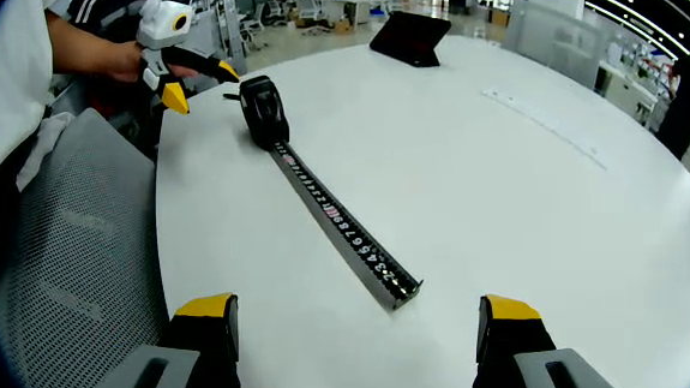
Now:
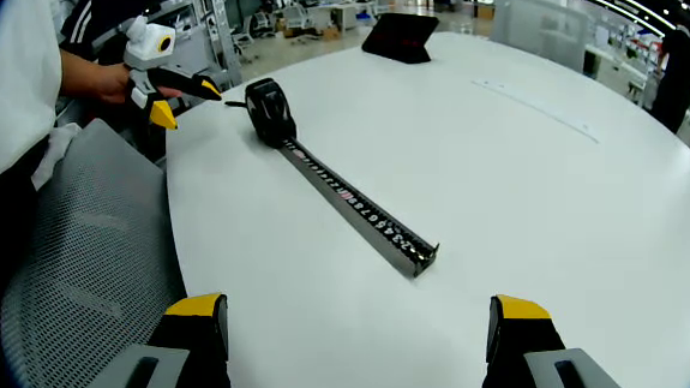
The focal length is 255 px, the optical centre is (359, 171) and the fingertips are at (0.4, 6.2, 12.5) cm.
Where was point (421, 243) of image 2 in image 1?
[404, 275]
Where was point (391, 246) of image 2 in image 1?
[373, 276]
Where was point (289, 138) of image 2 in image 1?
[281, 141]
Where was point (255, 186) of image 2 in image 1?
[241, 191]
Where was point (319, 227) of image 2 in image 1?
[301, 244]
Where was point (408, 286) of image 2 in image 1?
[387, 318]
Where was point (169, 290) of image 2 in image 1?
[149, 294]
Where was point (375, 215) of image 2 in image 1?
[359, 238]
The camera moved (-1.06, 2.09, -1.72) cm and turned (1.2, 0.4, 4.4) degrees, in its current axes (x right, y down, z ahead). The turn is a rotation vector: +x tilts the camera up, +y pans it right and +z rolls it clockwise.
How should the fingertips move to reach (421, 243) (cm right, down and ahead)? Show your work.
Match in image 1: (404, 275)
Lens distortion: too large to triangulate
Estimated depth ≈ 19.1 cm
Right of the camera ≈ 4.9 cm
Down from the camera ≈ 5.6 cm
Offset = (right, down, depth) − fingertips = (4.9, 5.6, 19.1) − (0.4, 6.2, 12.5) = (4.5, -0.6, 6.6) cm
Between the fingers? no
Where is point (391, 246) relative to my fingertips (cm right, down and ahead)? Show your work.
Match in image 1: (373, 276)
Lens distortion: too large to triangulate
Estimated depth ≈ 19.3 cm
Right of the camera ≈ 2.5 cm
Down from the camera ≈ 5.9 cm
Offset = (right, down, depth) − fingertips = (2.5, 5.9, 19.3) − (0.4, 6.2, 12.5) = (2.1, -0.3, 6.8) cm
Between the fingers? no
